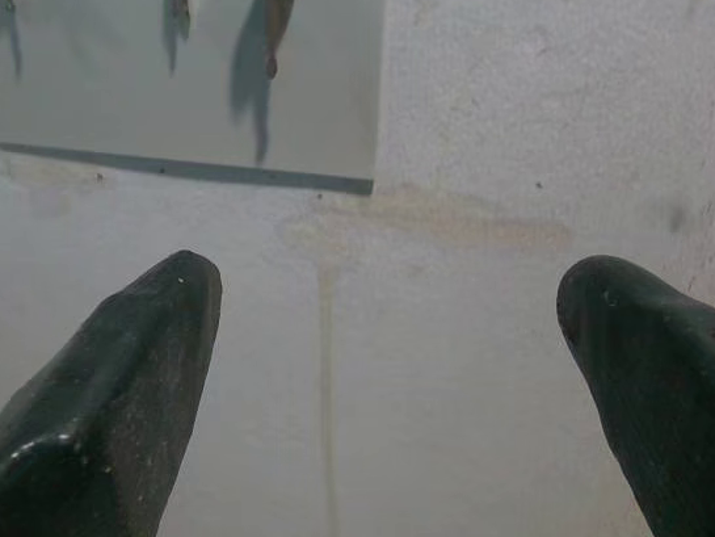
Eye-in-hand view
Query: Distance of the spot at pixel [583, 105] from the lens (centimeters)? Just the number.
Result: 28.6
Query: Distance of the spot at pixel [177, 209] from the lens (centimeters)? Just the number.
Result: 36.7
Query: Distance of the spot at pixel [373, 120] from the lens (centimeters)? Just the number.
Result: 31.2
Query: Distance of the spot at pixel [706, 477] from the lens (centimeters)? Just the number.
Result: 6.6
Query: Distance of the spot at pixel [235, 66] from the lens (centimeters)? Just the number.
Result: 31.5
Query: Distance of the spot at pixel [324, 256] from the lens (centimeters)? Just the number.
Result: 35.7
Query: how far away is the spot at pixel [487, 469] from the camera in this shot
Use centimeters. Just the number.
Result: 39.1
